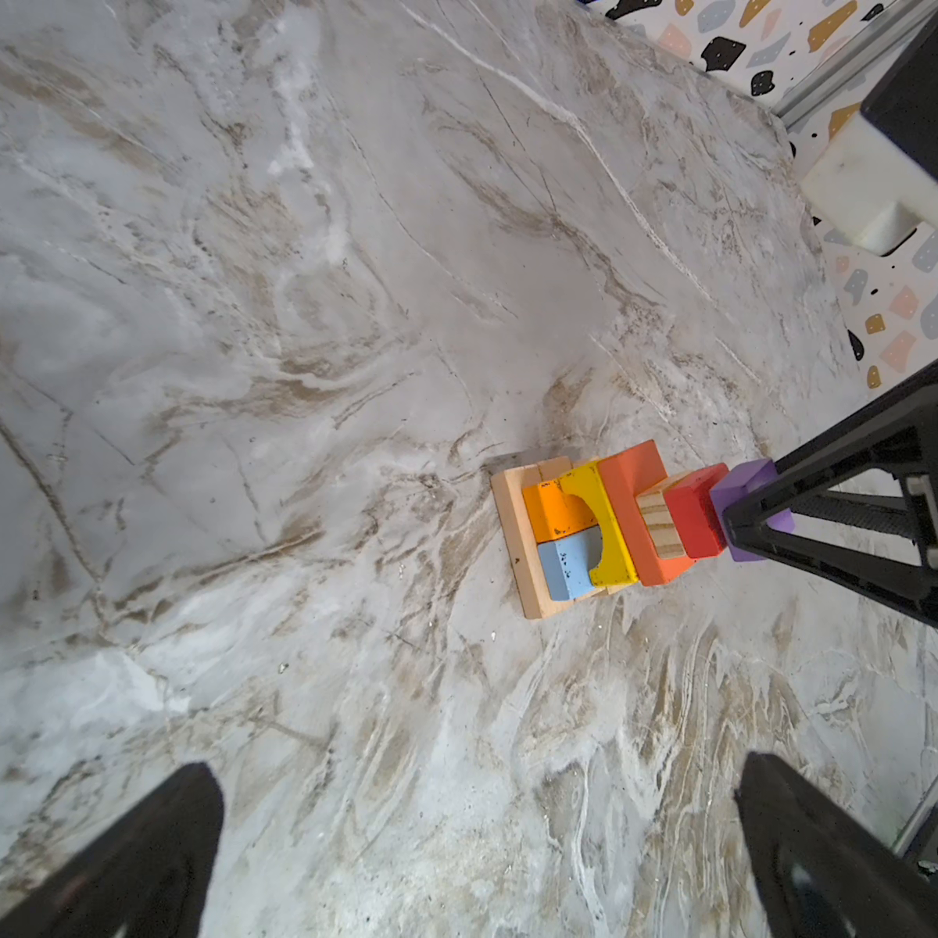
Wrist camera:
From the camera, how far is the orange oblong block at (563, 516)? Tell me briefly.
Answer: 27.5 cm or so.
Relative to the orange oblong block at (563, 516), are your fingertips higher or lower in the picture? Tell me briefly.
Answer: In the picture, the fingertips appear lower than the orange oblong block at (563, 516).
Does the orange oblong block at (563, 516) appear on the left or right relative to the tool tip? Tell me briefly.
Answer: Right!
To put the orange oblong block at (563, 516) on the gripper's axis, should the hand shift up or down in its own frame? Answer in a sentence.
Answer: Move down.
